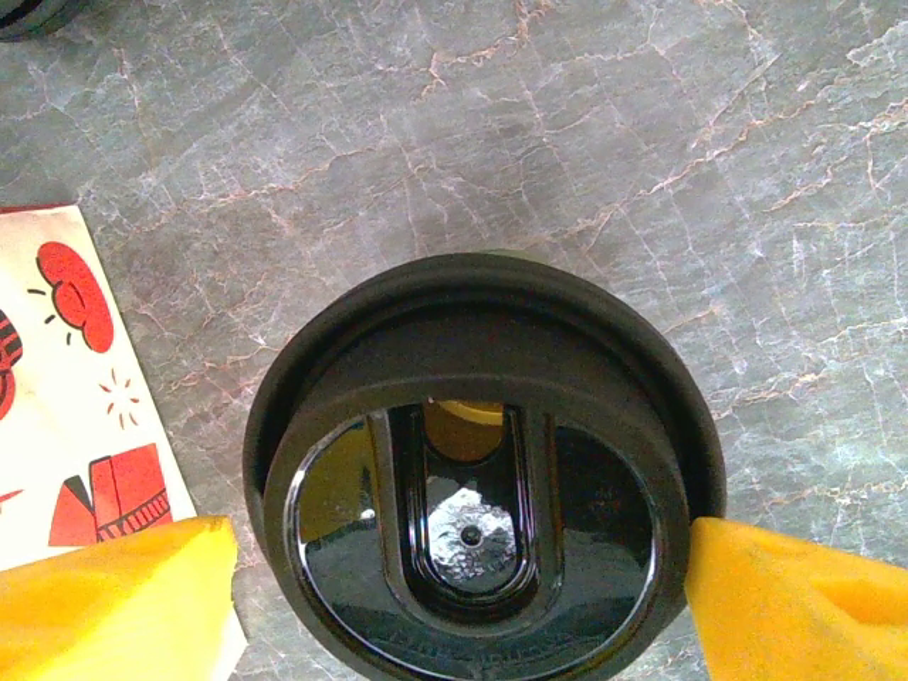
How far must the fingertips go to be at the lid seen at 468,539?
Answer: 6 millimeters
